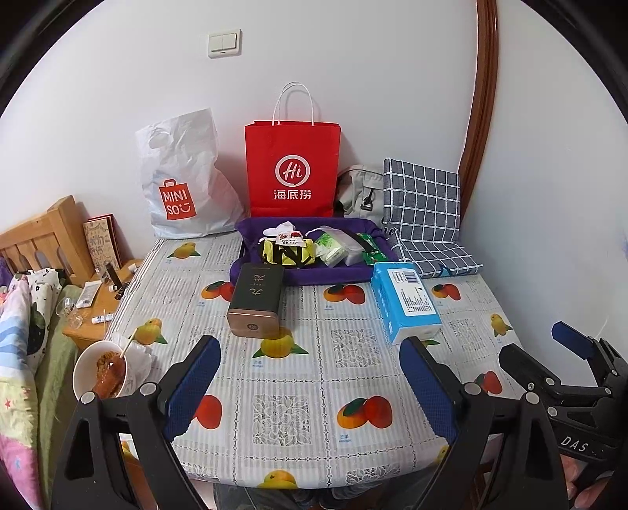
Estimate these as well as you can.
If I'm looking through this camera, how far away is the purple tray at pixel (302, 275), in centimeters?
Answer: Approximately 46.7 centimeters.
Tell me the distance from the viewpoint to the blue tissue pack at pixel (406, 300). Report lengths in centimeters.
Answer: Approximately 39.4 centimeters.
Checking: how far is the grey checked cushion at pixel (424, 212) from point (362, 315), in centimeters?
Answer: Approximately 35.5 centimeters.
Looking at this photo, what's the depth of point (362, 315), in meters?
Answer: Approximately 0.440 meters.
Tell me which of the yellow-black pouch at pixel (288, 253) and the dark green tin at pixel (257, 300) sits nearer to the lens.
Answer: The dark green tin.
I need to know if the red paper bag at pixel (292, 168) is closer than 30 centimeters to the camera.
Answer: No.
